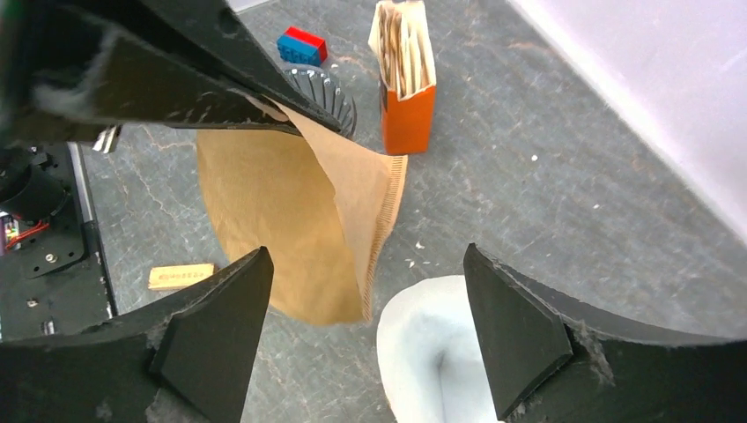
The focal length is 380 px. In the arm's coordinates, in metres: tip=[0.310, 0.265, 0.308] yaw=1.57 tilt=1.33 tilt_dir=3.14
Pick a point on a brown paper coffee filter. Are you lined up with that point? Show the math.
Brown paper coffee filter: pixel (302, 193)
Going straight down, the gripper lands at: (369, 344)
Gap right in the image ≈ -0.032 m
Gap up in the image ≈ 0.039 m
Image right, in the arm's axes = (cos(yaw), sin(yaw)) = (cos(1.57), sin(1.57)) = (0.001, 1.000)
Image up, in the arm's axes = (-sin(yaw), cos(yaw)) = (-1.000, 0.001)
Move = gap right × image right + gap up × image up = -0.032 × (0.001, 1.000) + 0.039 × (-1.000, 0.001) = (-0.039, -0.032) m
Goal = tip + move = (0.310, 0.265) + (-0.039, -0.032) = (0.271, 0.233) m
Distance to move = √((-0.039)² + (-0.032)²) = 0.050 m
Lined up (within 0.02 m)? 0.050 ≥ 0.02, so no
